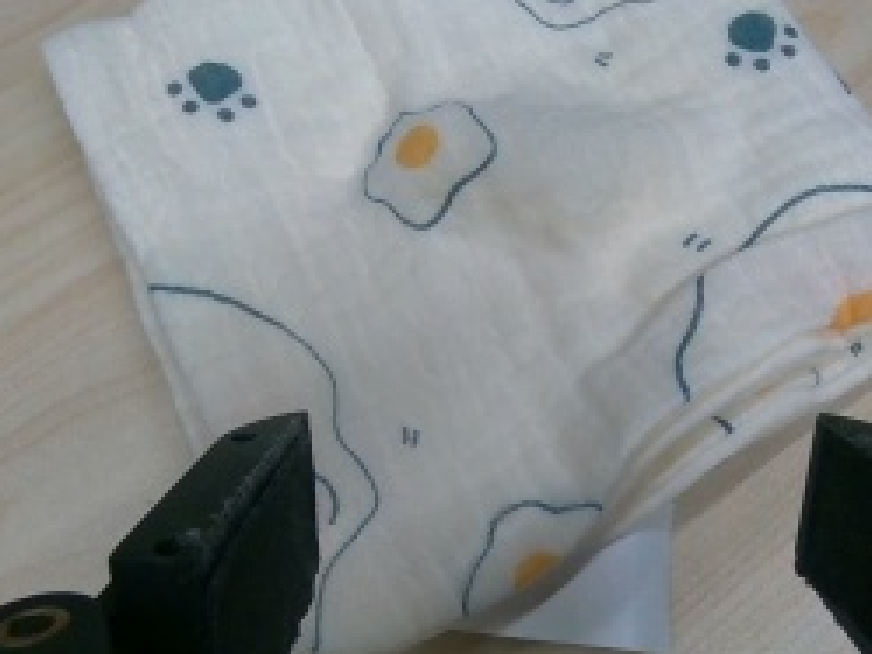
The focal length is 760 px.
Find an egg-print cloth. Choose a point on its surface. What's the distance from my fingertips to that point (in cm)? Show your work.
Where the fingertips would meet: at (558, 467), depth ~ 11.4 cm
Egg-print cloth: at (534, 232), depth ~ 15.4 cm
Ahead = object depth - fingertip depth = 15.4 - 11.4 = 4.0 cm
Right of the fingertips ~ -0.2 cm
Down from the fingertips ~ -4.5 cm
Straight-line distance = sqrt(ahead**2 + right**2 + down**2) = sqrt(4.0**2 + (-0.2)**2 + (-4.5)**2) = 6.0 cm
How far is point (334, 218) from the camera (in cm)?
15.5
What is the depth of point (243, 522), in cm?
7.6
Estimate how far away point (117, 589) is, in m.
0.067
